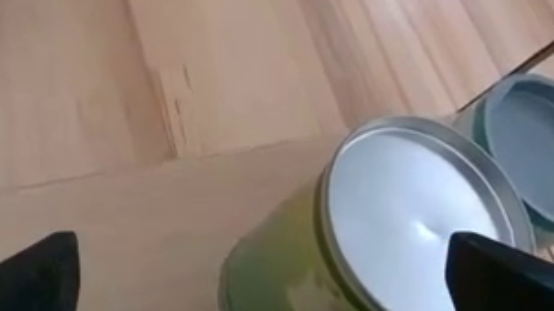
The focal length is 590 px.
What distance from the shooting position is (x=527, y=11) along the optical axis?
0.490 m

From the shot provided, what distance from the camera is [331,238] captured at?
162 mm

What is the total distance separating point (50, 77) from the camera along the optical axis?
302 mm

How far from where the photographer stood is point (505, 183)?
0.192 metres

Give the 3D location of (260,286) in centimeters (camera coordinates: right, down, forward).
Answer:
(-0.6, 4.5, 20.7)

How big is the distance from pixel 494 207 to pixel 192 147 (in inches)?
6.82

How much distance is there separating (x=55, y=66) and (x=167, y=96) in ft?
0.203

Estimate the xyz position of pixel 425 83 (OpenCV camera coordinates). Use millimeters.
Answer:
(98, -49, 409)

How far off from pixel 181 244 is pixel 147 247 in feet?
0.048

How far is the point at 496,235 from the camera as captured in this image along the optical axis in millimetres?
183

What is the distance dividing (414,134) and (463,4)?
1.022 feet

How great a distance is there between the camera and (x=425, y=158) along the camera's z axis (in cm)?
18.5

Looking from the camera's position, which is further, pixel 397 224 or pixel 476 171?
pixel 476 171

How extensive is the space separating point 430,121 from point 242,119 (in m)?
0.162

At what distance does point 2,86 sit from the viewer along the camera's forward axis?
0.290m

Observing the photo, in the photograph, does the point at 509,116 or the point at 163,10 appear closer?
the point at 509,116

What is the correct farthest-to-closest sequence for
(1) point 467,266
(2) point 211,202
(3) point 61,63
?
1. (3) point 61,63
2. (2) point 211,202
3. (1) point 467,266

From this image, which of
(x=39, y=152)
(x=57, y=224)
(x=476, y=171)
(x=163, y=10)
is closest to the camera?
(x=476, y=171)

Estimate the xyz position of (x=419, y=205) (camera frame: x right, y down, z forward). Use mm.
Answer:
(40, 14, 175)

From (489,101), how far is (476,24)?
25.2 cm

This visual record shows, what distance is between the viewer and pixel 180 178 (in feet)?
0.845

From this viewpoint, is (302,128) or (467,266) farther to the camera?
(302,128)

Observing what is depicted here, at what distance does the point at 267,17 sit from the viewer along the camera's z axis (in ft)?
1.247
